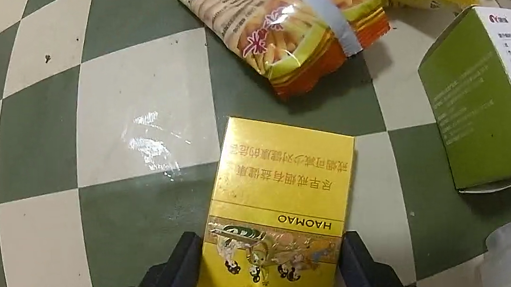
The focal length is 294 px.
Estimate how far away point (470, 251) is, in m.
0.132
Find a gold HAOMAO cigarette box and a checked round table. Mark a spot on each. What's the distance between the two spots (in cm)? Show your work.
Gold HAOMAO cigarette box: pixel (276, 233), depth ≈ 11.8 cm
Checked round table: pixel (42, 133), depth ≈ 15.9 cm
Offset in the image plane ≈ 16.8 cm
Depth offset = 15.9 − 11.8 = 4.1 cm
Distance = √(offset in the image plane² + depth offset²) = √(16.8² + 4.1²) = 17.3 cm
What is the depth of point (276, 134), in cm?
12.9
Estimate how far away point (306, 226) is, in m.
0.119
